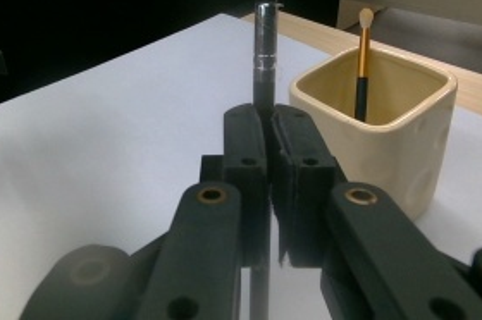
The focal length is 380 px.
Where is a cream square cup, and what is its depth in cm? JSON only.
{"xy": [389, 148], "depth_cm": 20.5}
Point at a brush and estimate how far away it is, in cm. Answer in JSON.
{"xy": [365, 14], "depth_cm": 26.4}
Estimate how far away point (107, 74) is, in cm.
55.7
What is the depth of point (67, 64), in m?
0.88
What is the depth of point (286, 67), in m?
0.48
